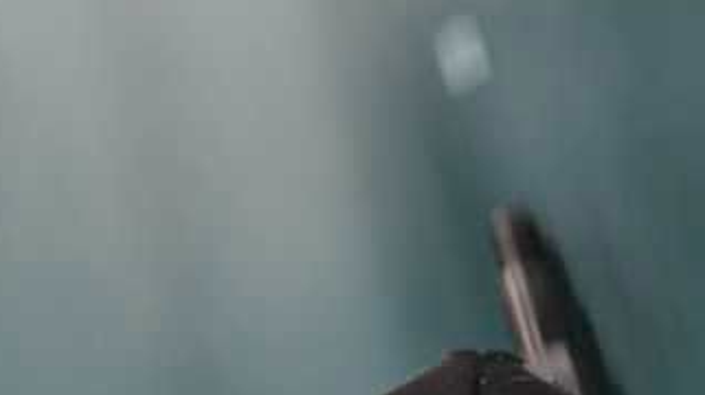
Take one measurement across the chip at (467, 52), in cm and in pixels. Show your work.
Physical span ≈ 1.4 cm
Edge pixels: (435, 64), (487, 45)
Apparent span = √((487 − 435)² + (64 − 45)²) = 55 px
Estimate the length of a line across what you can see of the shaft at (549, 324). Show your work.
Physical span ≈ 1.7 cm
Edge pixels: (515, 339), (584, 309)
Apparent span = √((584 − 515)² + (339 − 309)²) = 75 px
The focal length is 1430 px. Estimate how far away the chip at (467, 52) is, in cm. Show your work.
Distance from the camera = focal length × physical span ÷ apparent span = 1430 × 1.4 ÷ 55 = 36.4 cm
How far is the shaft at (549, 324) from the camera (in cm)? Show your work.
Distance from the camera = focal length × physical span ÷ apparent span = 1430 × 1.7 ÷ 75 = 32.4 cm
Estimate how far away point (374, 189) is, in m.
0.346
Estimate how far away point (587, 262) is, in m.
0.327
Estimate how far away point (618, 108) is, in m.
0.339
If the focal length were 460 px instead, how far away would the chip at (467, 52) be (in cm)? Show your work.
Distance from the camera = focal length × physical span ÷ apparent span = 460 × 1.4 ÷ 55 = 11.7 cm
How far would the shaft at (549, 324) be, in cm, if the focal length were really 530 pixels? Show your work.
Distance from the camera = focal length × physical span ÷ apparent span = 530 × 1.7 ÷ 75 = 12.0 cm
